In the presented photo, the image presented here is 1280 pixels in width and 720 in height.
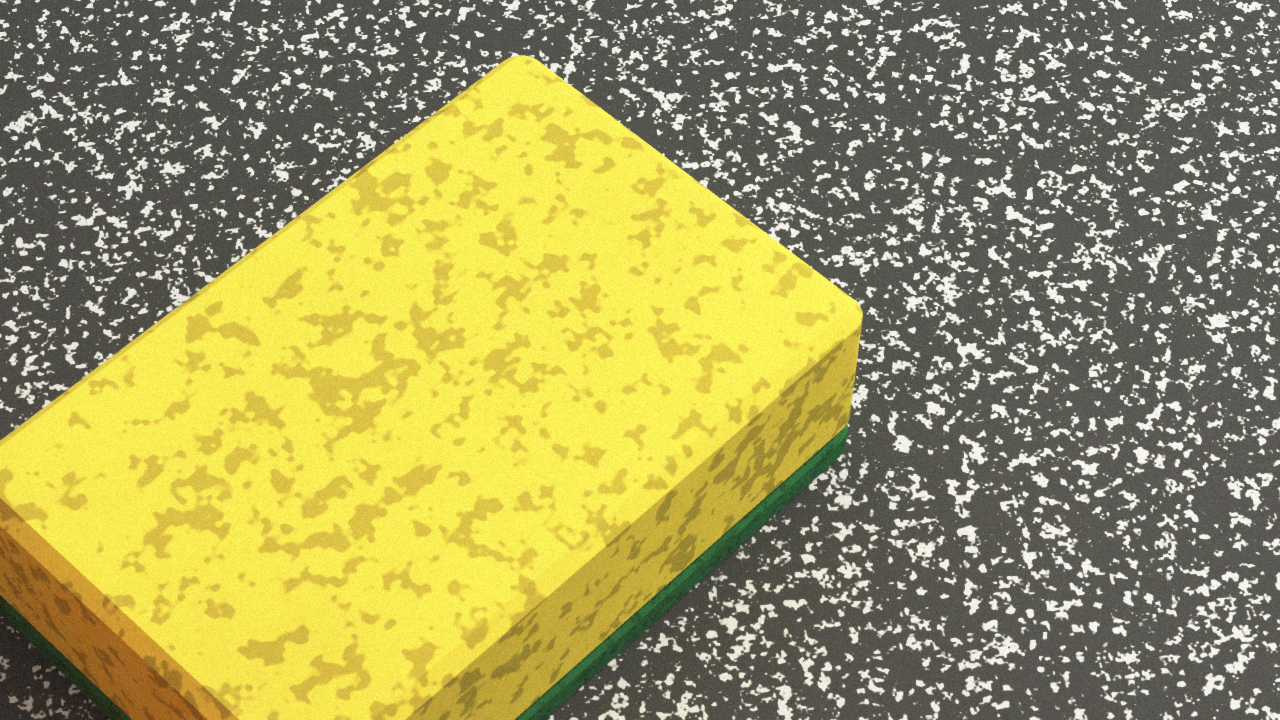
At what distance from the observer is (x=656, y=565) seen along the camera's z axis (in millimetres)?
389

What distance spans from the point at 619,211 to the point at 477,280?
2.2 centimetres

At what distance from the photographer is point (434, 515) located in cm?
37.2

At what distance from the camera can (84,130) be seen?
17.70 inches

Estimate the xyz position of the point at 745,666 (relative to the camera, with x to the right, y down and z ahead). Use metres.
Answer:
(0.014, 0.040, 0.399)

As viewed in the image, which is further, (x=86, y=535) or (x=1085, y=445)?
(x=1085, y=445)

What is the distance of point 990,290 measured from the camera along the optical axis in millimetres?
435

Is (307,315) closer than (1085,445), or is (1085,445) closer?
(307,315)

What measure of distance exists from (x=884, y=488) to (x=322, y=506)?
84mm

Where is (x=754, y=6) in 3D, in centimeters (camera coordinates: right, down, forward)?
(1.8, -5.4, 46.6)

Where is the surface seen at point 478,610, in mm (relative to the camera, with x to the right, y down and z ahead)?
(-19, 30, 365)

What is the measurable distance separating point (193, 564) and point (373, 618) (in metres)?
0.023

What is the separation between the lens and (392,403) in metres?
0.382

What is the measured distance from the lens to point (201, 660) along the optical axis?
360 mm

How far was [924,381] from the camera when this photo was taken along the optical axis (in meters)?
0.426

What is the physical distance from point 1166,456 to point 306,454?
12.2cm

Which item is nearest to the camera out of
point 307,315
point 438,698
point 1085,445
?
point 438,698

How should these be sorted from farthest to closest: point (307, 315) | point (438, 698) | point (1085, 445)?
point (1085, 445)
point (307, 315)
point (438, 698)

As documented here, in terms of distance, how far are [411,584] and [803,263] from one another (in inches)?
2.77

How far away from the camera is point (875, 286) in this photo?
43.5 cm

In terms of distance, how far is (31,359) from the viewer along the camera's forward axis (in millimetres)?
425

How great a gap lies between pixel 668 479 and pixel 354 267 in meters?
0.052
